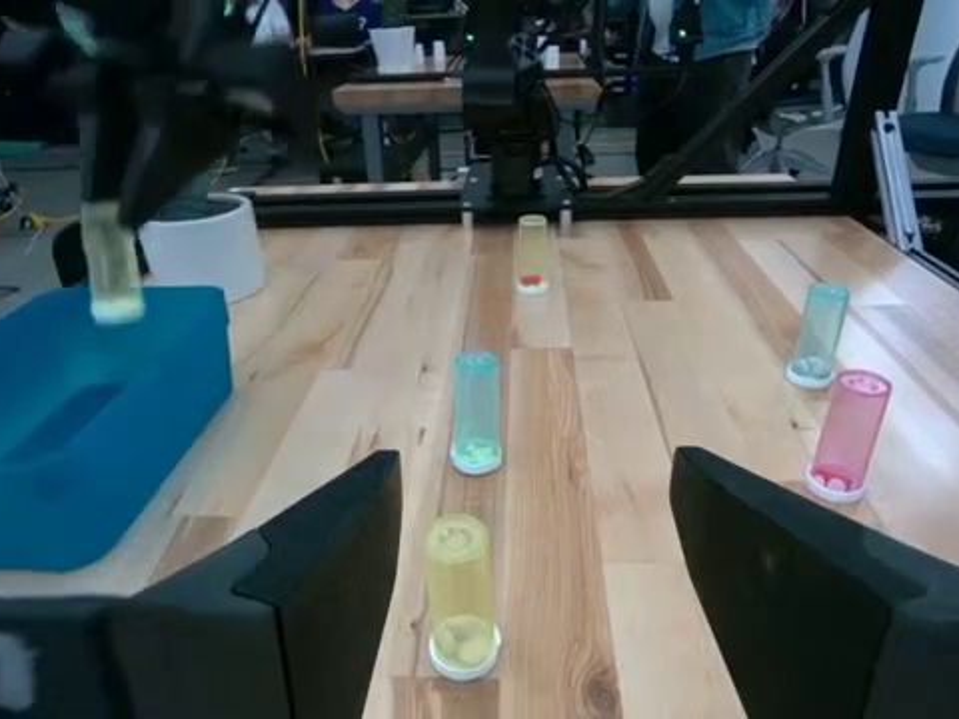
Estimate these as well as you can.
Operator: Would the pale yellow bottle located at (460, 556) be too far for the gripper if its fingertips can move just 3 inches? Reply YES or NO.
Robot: YES
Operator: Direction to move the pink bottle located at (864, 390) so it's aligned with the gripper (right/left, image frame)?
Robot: Left
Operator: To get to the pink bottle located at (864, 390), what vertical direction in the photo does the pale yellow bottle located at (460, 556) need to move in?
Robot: Up
